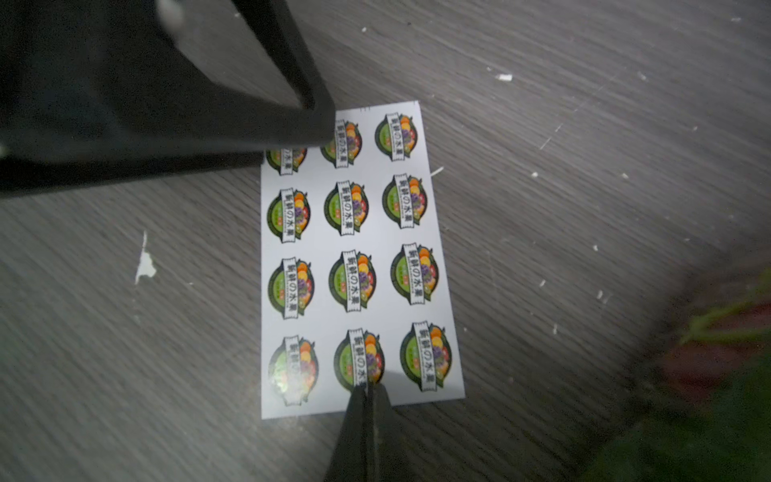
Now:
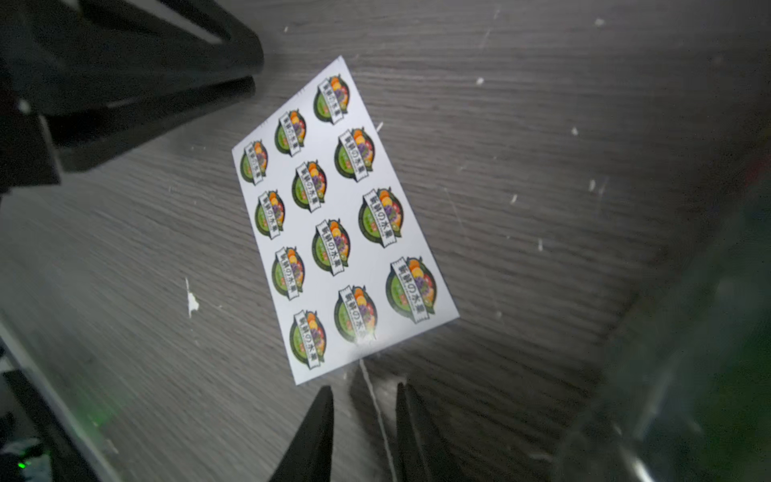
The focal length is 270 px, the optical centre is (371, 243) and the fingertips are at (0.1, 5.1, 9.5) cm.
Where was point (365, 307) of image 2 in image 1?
[373, 357]
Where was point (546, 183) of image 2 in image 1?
[568, 279]
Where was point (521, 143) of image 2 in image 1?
[556, 239]
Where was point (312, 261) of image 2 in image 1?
[326, 286]
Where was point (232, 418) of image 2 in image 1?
[166, 428]
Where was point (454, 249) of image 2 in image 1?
[484, 308]
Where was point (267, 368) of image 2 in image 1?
[241, 376]
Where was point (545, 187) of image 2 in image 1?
[566, 282]
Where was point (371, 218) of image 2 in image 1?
[405, 270]
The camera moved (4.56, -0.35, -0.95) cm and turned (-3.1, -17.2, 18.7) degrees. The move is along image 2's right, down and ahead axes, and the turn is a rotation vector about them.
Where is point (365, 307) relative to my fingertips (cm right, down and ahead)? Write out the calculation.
In image 1: (373, 357)
Lens distortion: small
Without the rotation = (373, 357) rotated by (3.1, 17.2, -18.7) degrees = (491, 327)
Shift in x = 491 − 365 = 126 px
Pixels from centre = 491 − 371 = 120 px
Depth = (focal length × move right − pixels from centre × move ahead) / shift = (270 × 4.56 − 120 × (-0.95)) / 126 = (1231.2 − (-114)) / 126 = 1345.2 / 126 = 10.7 cm
Right of the camera ≈ -0.2 cm
Down from the camera ≈ 2.3 cm
From the fingertips = (right, down, depth) − fingertips = (-0.2, 2.3, 10.7) − (0.1, 5.1, 9.5) = (-0.3, -2.8, 1.2) cm
Between the fingers? no
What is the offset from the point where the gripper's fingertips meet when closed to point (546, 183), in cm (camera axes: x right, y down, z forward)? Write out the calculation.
In image 1: (568, 279)
Lens distortion: small
Without the rotation = (568, 279) rotated by (3.1, 17.2, -18.7) degrees = (732, 170)
Shift in x = 732 − 546 = 186 px
Pixels from centre = 732 − 371 = 361 px
Depth = (focal length × move right − pixels from centre × move ahead) / shift = (270 × 4.56 − 361 × (-0.95)) / 186 = (1231.2 − (-342.95)) / 186 = 1574.15 / 186 = 8.5 cm
Right of the camera = (x − centre x) × depth / focal length = (546 − 371) × 8.5 / 270 = 5.5 cm
Down from the camera = (y − centre y) × depth / focal length = (183 − 243) × 8.5 / 270 = -1.9 cm
From the fingertips = (right, down, depth) − fingertips = (5.5, -1.9, 8.5) − (0.1, 5.1, 9.5) = (5.4, -7.0, -1.0) cm
Between the fingers? no
